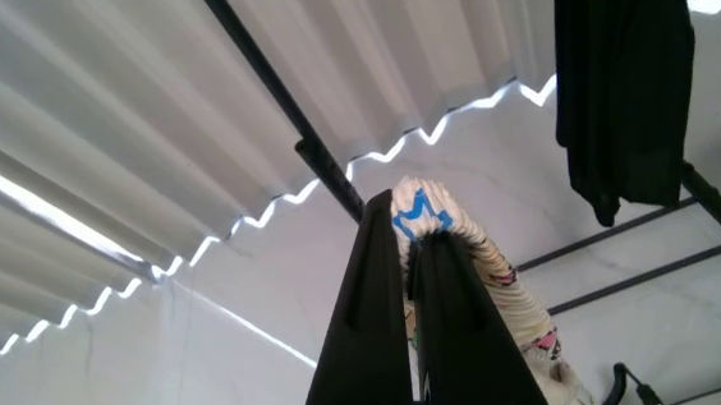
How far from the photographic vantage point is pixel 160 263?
1.663 m

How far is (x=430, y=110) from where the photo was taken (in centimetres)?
147.3

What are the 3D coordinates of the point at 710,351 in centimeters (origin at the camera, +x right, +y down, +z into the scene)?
(73.0, 31.2, 85.0)

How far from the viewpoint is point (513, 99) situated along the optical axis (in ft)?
4.730

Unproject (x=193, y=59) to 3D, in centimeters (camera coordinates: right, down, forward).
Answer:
(-45.2, -38.6, 113.7)

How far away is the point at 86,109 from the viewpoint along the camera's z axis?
1.150 metres

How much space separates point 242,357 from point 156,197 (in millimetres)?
619

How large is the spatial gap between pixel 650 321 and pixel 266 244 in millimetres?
1173

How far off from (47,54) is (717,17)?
74.73 inches

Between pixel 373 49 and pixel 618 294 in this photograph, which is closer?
pixel 618 294

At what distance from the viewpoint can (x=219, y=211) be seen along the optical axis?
1.571 m

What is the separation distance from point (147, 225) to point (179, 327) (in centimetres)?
38.6

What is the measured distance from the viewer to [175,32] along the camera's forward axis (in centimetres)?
107.4

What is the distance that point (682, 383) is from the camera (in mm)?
839

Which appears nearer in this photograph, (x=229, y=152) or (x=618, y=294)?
(x=618, y=294)

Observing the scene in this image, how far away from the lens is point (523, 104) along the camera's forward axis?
141.4cm

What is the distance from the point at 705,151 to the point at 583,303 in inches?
20.78

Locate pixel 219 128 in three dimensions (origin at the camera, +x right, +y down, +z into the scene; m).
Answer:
(-0.444, -0.230, 1.316)

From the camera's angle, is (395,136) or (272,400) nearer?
(272,400)

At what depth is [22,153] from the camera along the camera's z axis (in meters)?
1.167

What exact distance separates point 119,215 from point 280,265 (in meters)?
0.578
